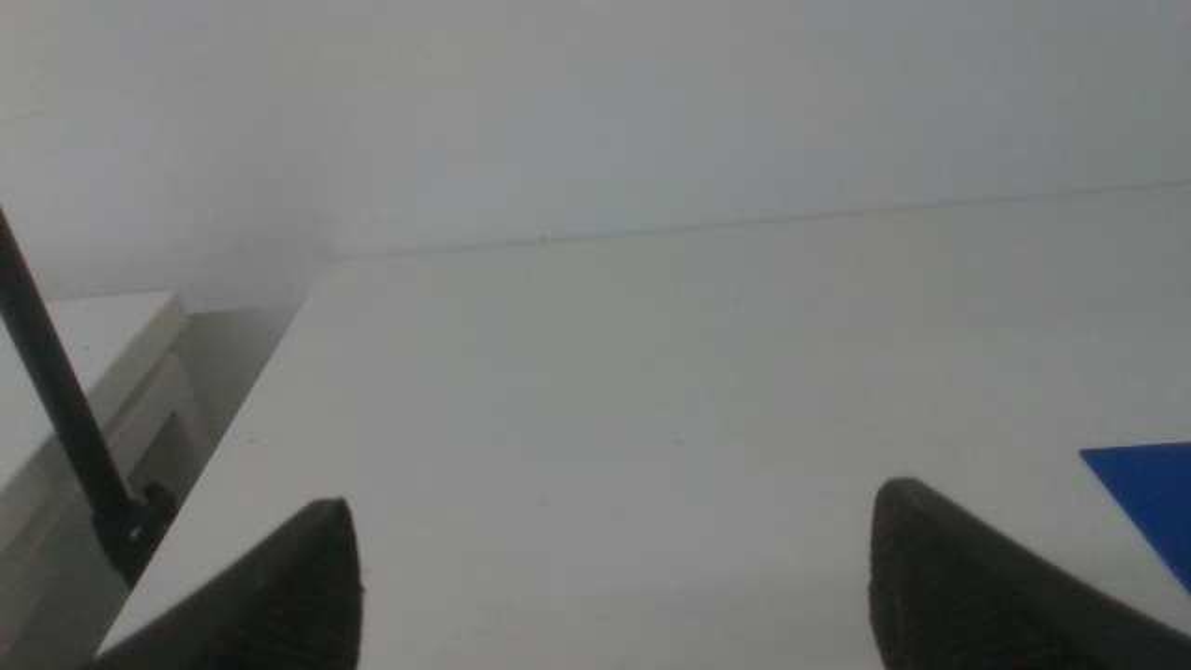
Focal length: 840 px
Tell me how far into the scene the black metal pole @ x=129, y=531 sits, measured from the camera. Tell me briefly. Estimated at 45.1 cm.
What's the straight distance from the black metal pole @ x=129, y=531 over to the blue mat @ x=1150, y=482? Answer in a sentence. It's about 49.1 cm.
